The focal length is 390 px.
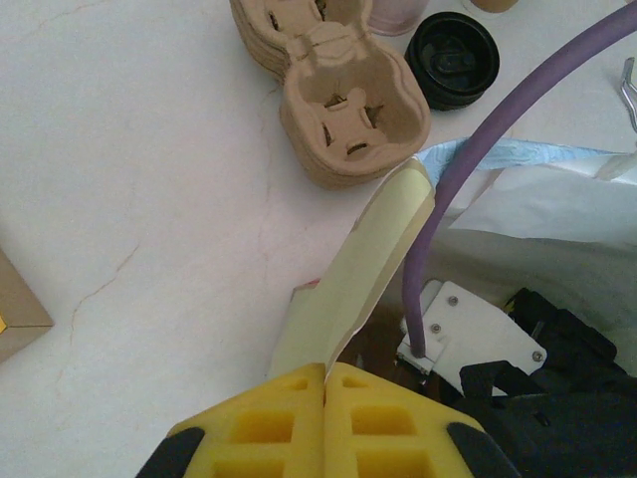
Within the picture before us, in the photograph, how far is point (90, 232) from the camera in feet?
1.067

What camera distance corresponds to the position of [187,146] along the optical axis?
0.354 m

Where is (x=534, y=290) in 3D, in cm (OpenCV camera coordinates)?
(10.7, 2.6, 19.2)

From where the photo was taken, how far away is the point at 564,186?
0.118 metres

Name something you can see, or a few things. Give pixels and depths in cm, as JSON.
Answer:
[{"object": "round black lid", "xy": [458, 60], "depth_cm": 39.2}]

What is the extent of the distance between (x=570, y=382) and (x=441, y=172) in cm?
11.4

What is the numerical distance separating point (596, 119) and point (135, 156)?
19.42 inches

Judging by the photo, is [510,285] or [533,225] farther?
[510,285]

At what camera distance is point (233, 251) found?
343mm

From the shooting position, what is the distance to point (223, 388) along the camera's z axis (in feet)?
1.049

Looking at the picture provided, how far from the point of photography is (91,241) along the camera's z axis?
324 mm

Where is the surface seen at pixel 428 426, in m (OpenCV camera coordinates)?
(0.018, 0.030, 0.063)

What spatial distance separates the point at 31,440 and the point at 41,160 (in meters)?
0.222

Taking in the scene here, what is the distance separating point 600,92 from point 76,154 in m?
0.560

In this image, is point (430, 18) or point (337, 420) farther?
point (430, 18)

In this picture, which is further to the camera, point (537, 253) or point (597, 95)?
point (597, 95)

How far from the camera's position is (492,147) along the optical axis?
0.348ft

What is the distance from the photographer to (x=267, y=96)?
0.377m
